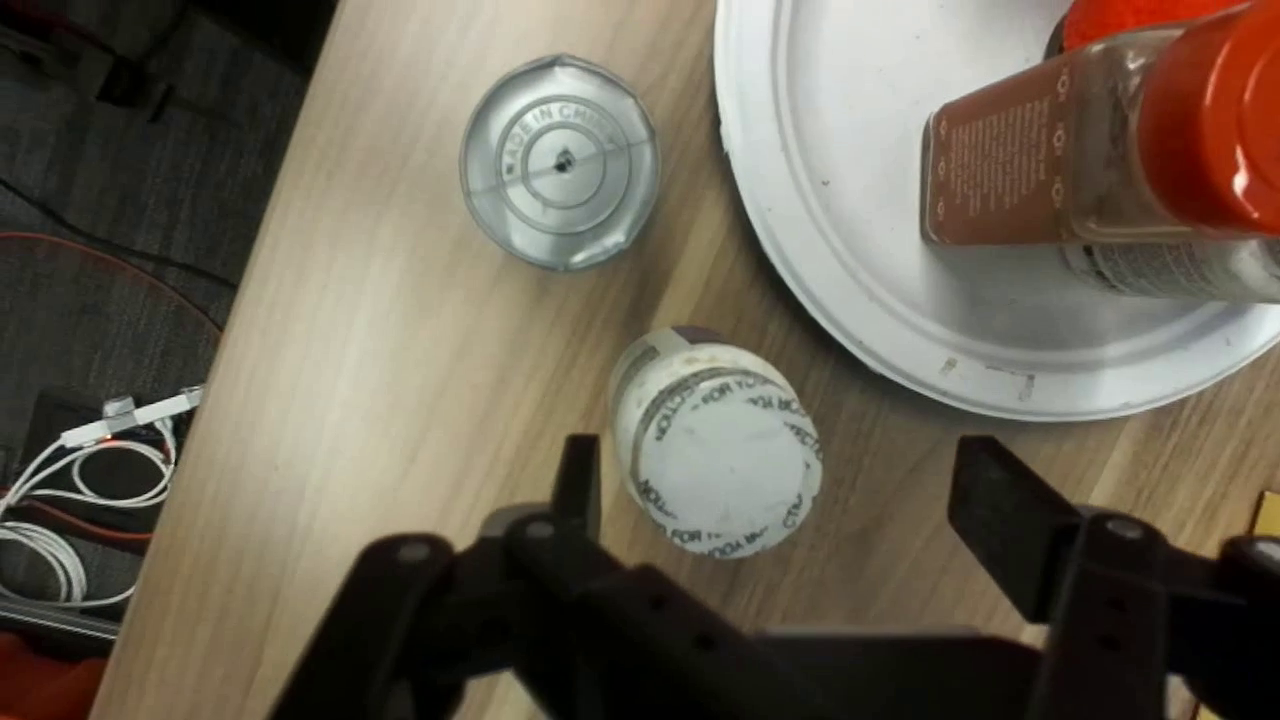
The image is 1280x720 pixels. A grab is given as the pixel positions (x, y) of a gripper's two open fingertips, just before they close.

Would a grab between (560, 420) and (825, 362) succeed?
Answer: Yes

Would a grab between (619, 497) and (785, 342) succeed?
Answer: Yes

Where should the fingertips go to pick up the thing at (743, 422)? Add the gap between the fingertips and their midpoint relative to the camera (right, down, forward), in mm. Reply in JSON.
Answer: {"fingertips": [[597, 501], [817, 354]], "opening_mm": 65, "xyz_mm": [16, 16, 181]}

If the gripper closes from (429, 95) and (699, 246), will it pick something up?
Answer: Yes

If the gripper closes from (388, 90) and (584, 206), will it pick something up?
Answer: No

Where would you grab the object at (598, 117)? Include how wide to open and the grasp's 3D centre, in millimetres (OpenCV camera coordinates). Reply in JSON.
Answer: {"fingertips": [[438, 208], [689, 149]], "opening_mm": 66, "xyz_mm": [-20, -48, 189]}

